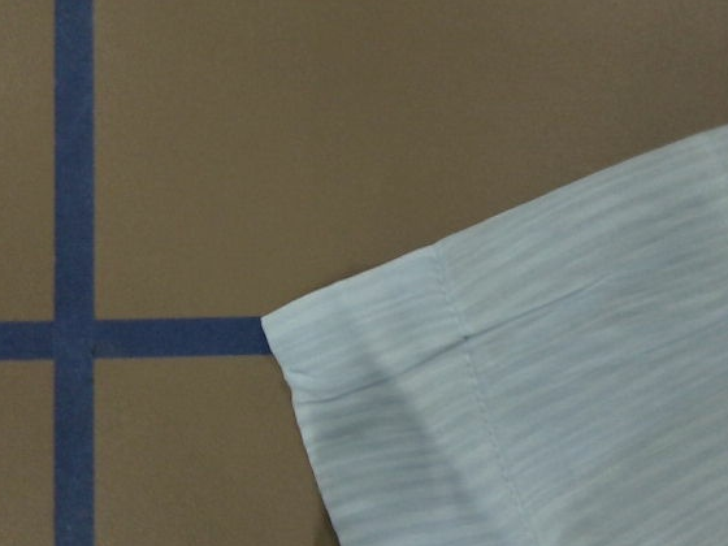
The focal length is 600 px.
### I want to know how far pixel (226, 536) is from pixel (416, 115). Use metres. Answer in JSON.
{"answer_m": 0.120}

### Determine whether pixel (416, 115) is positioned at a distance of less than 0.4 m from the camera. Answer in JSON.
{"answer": true}

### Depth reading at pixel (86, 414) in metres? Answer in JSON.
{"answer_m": 0.154}

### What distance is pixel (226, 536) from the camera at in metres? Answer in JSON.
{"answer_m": 0.154}

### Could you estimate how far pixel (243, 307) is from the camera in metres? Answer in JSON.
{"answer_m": 0.157}

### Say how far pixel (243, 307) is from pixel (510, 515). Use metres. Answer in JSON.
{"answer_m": 0.086}

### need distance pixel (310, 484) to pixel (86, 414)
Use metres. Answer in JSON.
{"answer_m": 0.059}

